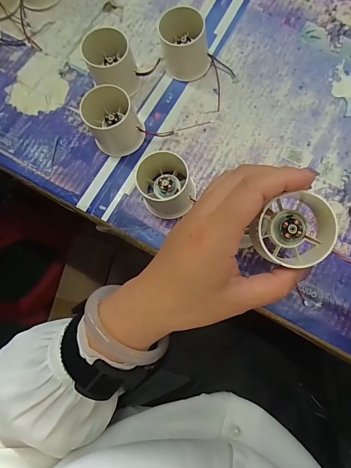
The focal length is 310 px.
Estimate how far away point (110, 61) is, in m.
0.312
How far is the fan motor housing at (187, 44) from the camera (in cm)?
34.3
